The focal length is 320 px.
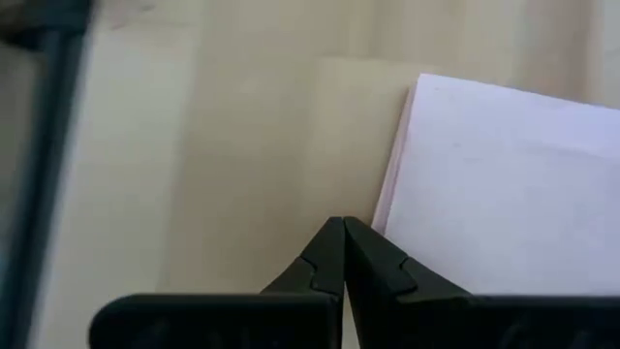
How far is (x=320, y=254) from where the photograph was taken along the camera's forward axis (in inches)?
2.96

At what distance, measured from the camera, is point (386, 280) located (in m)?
0.06

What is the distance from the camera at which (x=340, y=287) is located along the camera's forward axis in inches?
2.46

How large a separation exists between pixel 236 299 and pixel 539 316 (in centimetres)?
3.4

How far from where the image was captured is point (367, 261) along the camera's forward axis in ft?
0.24

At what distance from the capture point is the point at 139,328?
3.6 centimetres

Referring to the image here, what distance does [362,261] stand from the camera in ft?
0.25

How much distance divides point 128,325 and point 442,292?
0.05 meters

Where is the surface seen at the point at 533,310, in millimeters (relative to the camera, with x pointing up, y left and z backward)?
(-15, -25, -35)

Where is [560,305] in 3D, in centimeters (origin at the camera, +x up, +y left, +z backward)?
(-1.4, -2.8, -3.5)

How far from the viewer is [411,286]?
0.198 feet

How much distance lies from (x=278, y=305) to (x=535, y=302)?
0.094ft

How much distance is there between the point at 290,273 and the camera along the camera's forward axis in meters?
0.07

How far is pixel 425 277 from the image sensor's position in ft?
0.21

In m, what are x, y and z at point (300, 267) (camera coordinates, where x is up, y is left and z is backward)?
(-0.020, 0.002, -0.069)

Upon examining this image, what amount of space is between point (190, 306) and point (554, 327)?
4.1cm
